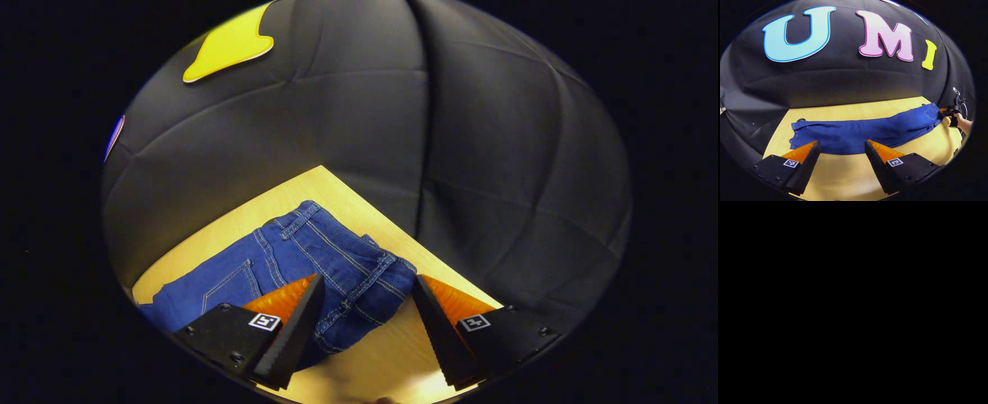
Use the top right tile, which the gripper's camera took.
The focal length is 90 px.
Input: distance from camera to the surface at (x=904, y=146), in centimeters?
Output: 28.0 cm.
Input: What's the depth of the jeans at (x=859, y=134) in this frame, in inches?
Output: 13.6 in.
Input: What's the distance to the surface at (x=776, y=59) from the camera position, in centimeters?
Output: 22.3 cm.
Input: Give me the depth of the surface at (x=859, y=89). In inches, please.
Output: 18.1 in.
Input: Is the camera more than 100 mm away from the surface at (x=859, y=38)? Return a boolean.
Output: True
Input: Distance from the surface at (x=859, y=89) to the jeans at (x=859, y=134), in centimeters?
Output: 25.3 cm.
